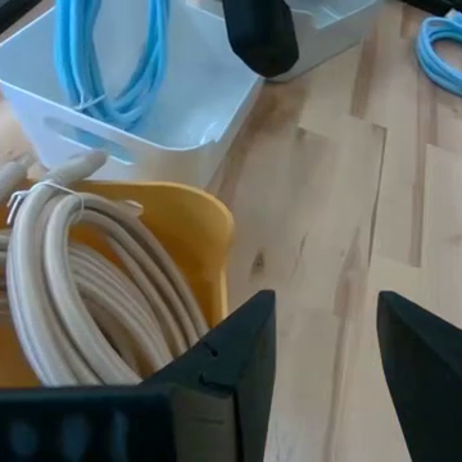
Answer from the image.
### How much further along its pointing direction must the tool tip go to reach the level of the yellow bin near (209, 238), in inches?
Around 5.1 in to go.

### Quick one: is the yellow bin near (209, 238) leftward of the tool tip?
yes

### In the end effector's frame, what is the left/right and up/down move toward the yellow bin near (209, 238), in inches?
It's 2.3 in left and 1.1 in down in the gripper's frame.

